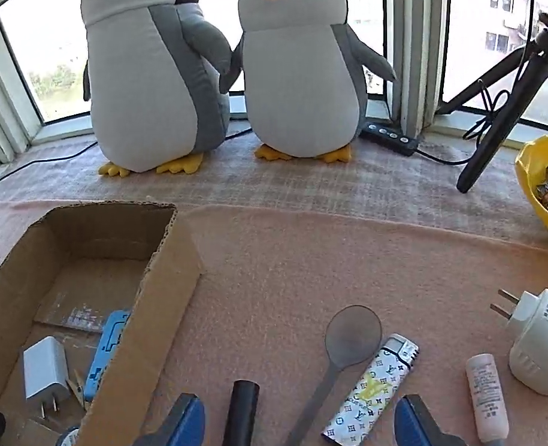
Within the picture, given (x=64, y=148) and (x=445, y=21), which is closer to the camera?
(x=445, y=21)

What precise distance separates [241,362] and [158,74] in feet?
0.982

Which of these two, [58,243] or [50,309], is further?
[58,243]

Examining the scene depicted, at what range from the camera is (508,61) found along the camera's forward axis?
289mm

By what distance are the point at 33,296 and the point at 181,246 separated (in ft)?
0.556

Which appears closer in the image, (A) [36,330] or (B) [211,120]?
(A) [36,330]

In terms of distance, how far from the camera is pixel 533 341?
16.7 cm

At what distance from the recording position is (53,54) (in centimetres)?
52.2

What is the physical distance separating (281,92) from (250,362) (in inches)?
9.81

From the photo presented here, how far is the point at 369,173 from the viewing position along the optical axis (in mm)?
366

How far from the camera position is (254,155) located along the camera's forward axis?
1.361 ft

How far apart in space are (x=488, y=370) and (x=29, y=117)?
0.806m

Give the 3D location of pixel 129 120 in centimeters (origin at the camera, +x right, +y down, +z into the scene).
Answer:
(-16.3, -12.3, 38.9)

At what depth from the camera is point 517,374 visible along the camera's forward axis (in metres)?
0.185

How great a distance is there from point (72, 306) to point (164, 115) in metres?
0.218

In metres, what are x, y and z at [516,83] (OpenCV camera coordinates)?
(0.214, -0.142, 0.271)

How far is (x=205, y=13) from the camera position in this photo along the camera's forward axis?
406mm

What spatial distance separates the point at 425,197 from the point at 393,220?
0.158 feet

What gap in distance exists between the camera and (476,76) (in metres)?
0.372

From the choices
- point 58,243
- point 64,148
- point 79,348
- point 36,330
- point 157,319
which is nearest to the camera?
point 157,319

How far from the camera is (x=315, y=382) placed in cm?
21.4

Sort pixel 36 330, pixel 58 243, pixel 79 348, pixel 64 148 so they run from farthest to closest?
pixel 64 148 > pixel 58 243 > pixel 36 330 > pixel 79 348

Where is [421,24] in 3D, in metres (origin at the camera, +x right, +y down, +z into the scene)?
(0.137, -0.206, 0.310)
